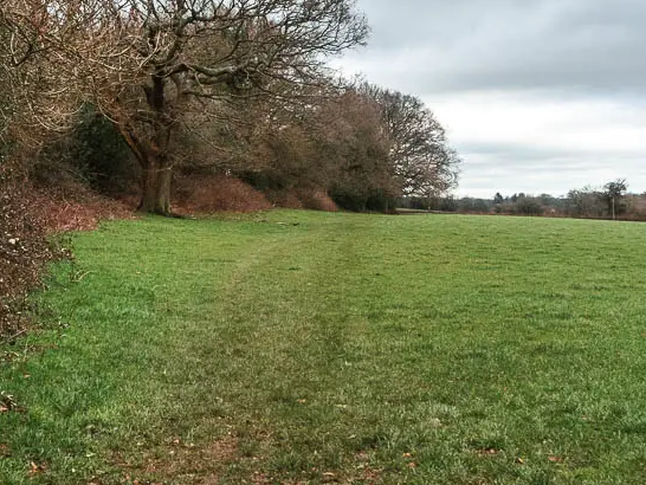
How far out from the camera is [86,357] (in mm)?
8443

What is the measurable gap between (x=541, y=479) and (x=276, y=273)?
12.0 metres

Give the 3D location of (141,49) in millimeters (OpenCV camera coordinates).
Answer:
(-3769, -4012, 13599)

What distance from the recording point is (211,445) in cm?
631

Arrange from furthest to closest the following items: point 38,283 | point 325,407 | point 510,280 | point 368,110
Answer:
point 368,110
point 510,280
point 38,283
point 325,407

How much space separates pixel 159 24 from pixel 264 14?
32.2ft

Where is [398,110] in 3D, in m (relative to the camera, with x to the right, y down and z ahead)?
(7.08, -12.87, 66.90)

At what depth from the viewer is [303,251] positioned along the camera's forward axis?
22989 mm

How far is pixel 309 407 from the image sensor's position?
7462mm

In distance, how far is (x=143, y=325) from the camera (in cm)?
1055

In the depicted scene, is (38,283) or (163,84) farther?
(163,84)

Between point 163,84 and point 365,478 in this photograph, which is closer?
point 365,478

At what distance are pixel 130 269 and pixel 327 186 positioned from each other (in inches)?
1630

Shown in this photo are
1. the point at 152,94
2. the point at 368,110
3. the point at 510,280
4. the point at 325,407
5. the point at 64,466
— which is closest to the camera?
the point at 64,466

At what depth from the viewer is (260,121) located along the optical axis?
99.6 ft

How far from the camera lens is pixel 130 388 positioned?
758 cm

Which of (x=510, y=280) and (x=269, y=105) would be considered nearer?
(x=510, y=280)

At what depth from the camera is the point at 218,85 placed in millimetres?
28934

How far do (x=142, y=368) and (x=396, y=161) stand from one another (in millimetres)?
56727

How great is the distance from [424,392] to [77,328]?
16.5ft

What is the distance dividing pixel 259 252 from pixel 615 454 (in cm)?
1629

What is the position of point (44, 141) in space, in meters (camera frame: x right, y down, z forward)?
(-8.14, -2.95, 18.97)

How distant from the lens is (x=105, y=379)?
7.75 meters
